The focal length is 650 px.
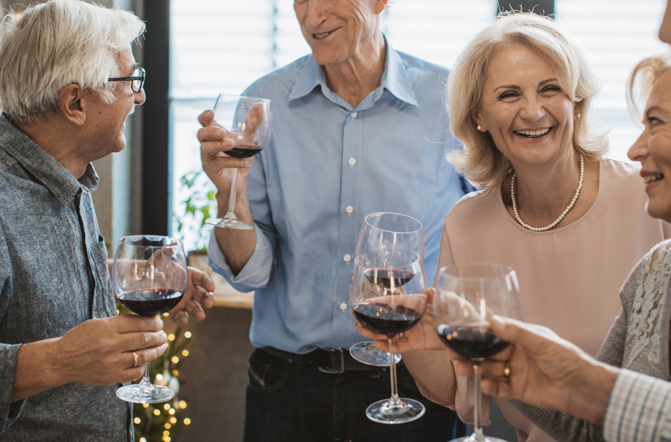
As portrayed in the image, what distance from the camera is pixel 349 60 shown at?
1.91 m

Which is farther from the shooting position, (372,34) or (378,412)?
(372,34)

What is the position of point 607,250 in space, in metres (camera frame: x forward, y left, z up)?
(1.57, -0.66, -0.07)

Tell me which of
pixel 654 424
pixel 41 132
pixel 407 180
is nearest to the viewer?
pixel 654 424

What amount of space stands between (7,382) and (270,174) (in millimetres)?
978

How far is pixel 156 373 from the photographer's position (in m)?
2.83

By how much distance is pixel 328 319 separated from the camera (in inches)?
72.7

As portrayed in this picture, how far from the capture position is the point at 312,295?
188 cm

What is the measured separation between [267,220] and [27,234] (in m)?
0.78

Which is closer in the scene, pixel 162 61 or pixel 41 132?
pixel 41 132

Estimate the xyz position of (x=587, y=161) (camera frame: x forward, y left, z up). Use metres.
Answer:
(1.70, -0.66, 0.16)

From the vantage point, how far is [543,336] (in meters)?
0.96

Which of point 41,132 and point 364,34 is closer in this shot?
point 41,132

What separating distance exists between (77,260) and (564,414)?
3.49 feet

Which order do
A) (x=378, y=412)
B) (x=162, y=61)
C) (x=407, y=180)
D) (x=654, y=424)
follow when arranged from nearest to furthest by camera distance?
1. (x=654, y=424)
2. (x=378, y=412)
3. (x=407, y=180)
4. (x=162, y=61)

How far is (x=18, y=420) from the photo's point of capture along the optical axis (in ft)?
4.35

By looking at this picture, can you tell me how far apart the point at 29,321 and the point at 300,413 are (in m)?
0.79

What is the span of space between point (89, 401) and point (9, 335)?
0.74 ft

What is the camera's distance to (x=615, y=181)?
64.7 inches

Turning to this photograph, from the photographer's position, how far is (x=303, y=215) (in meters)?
1.89

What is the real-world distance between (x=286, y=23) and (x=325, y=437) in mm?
2058

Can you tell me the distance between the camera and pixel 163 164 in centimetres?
325

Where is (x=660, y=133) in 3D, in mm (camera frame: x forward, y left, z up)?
(1118, -561, 151)
